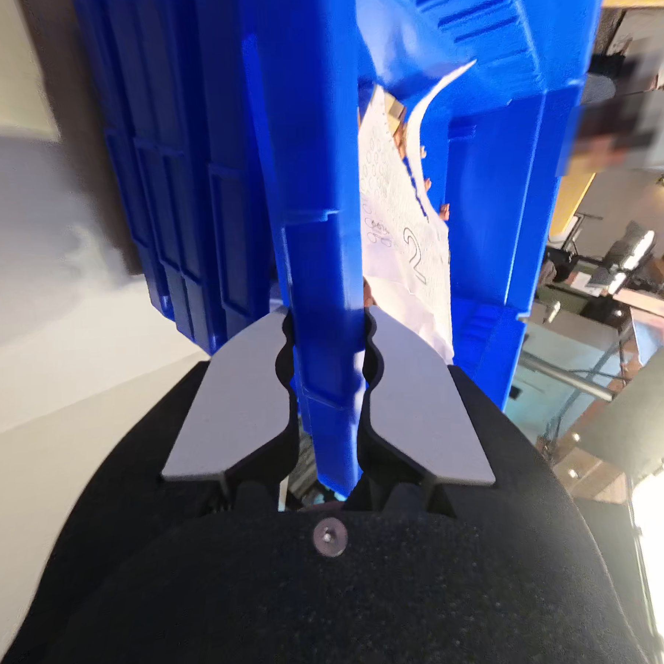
What's the distance to pixel [216, 292] from the camera position (inches)?
8 inches
Is pixel [594, 194] or is pixel [358, 619] the farther one from the camera?
Pixel [594, 194]
In this picture, how far from the camera is pixel [364, 212] (inches)?
7 inches
What is the distance between the camera and pixel [368, 170] (inches)?
7 inches
Taking 3.1 inches as the threshold, is pixel [23, 13] beyond it from the camera? Yes or no?
Yes
What's the camera depth reading for pixel [95, 405] (inches)?
12 inches
Next, the distance between pixel [95, 405] and pixel [358, 619]. (in inches)
15 inches
